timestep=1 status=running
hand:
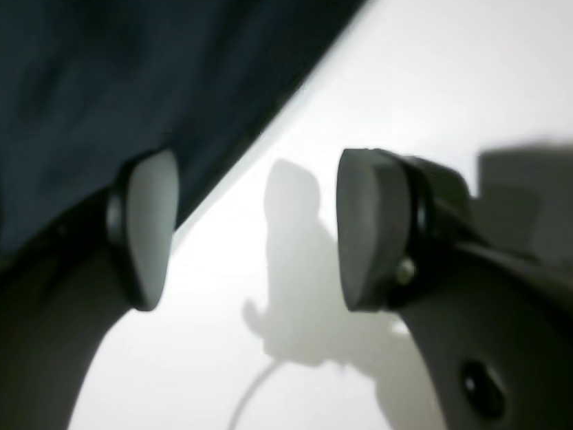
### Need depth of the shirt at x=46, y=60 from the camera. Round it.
0.24 meters.

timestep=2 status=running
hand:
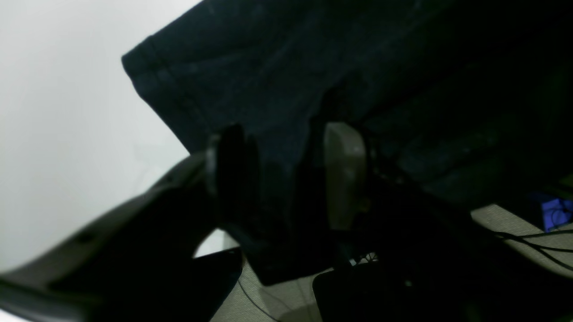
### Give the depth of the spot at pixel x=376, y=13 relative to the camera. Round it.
0.15 meters.

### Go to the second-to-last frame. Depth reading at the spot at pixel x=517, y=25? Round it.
0.13 meters.

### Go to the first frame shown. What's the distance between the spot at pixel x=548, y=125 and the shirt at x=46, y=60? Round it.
0.29 meters.

